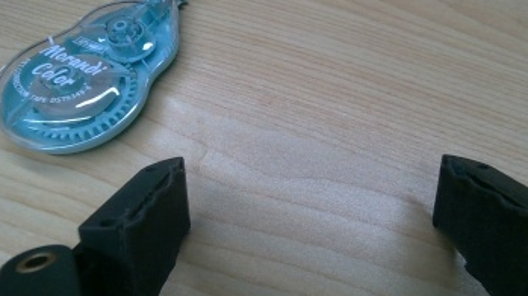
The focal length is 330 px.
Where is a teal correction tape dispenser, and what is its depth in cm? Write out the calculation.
Pixel: (70, 88)
Edges: (4, 130), (178, 30)
Size in pixels = √((178 - 4)² + (130 - 30)²) = 201 px
Physical size ≈ 7.1 cm
Distance from the camera = focal length × physical size / size in pixels = 330 × 7.1 / 201 = 11.7 cm
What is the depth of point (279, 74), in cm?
13.4
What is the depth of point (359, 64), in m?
0.14
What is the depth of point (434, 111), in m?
0.12
